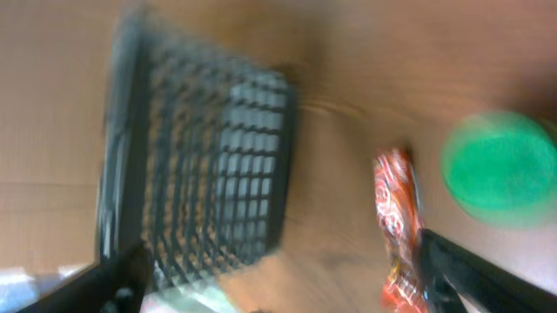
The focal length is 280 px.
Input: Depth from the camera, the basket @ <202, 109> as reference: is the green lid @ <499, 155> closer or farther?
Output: Closer.
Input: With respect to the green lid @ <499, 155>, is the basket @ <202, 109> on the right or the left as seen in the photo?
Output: Left.
